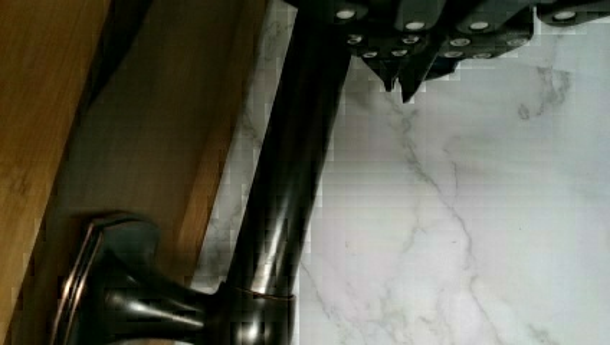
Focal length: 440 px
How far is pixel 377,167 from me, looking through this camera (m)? 0.220
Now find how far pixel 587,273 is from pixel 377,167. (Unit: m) 0.109
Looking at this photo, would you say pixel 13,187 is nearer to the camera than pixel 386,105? Yep
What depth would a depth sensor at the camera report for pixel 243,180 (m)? 0.223
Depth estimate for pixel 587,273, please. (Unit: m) 0.207
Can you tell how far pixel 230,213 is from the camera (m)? 0.221
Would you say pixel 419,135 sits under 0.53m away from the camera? Yep
